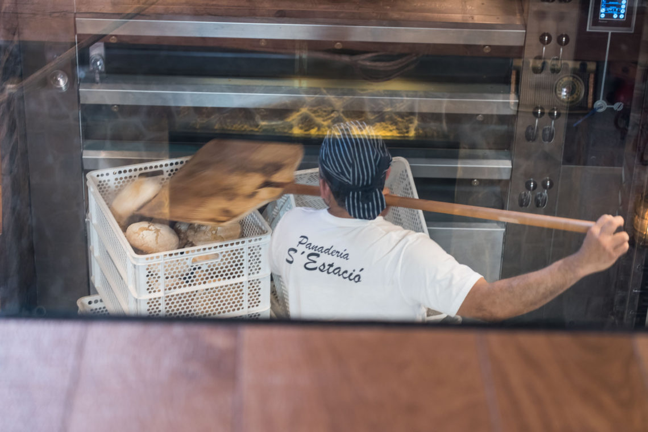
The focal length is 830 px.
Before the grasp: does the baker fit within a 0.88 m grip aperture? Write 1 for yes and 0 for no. 1
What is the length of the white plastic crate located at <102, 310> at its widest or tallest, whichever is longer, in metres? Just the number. 0.51
